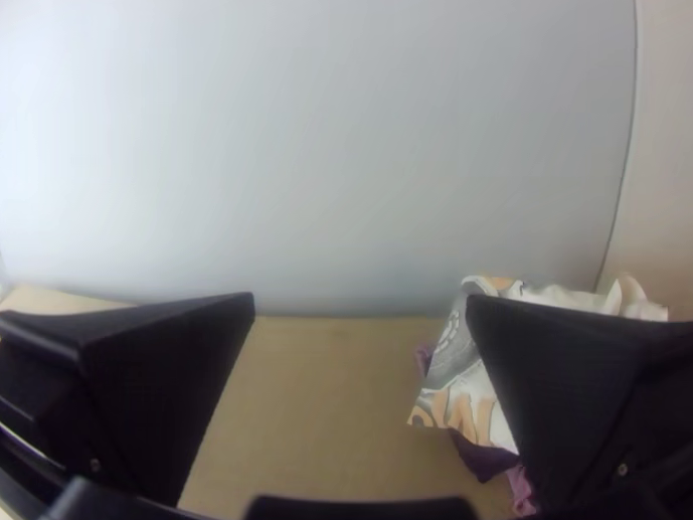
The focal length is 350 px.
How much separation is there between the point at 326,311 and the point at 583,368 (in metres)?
0.68

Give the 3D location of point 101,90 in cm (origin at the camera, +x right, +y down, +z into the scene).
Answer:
(-50.3, -31.8, 50.1)

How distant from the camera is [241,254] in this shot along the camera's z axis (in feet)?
2.17

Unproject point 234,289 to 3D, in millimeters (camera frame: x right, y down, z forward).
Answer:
(-235, 65, 704)

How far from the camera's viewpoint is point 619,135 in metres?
0.51

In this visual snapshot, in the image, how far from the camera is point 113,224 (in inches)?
25.54

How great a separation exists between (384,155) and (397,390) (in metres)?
0.37

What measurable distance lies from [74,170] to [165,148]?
0.29 m

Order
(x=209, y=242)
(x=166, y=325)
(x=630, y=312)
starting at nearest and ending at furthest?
(x=166, y=325)
(x=630, y=312)
(x=209, y=242)

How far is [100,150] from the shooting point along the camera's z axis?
56.5 cm

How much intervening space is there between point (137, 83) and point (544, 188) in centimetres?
80.5

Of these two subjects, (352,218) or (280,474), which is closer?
(280,474)

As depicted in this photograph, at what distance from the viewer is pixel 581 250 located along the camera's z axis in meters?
0.64

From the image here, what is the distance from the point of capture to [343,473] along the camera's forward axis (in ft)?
1.12

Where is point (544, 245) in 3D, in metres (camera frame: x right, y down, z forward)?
(0.411, -0.019, 0.637)

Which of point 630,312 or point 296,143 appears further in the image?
point 296,143

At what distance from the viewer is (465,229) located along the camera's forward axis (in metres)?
0.62

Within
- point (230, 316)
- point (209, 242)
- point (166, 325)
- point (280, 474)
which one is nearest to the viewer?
point (166, 325)

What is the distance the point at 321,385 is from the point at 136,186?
523mm

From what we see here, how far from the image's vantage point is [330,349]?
1.727ft

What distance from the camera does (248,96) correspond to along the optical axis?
0.51 m

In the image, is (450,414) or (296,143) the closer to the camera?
(450,414)

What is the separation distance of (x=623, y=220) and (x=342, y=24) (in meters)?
0.72
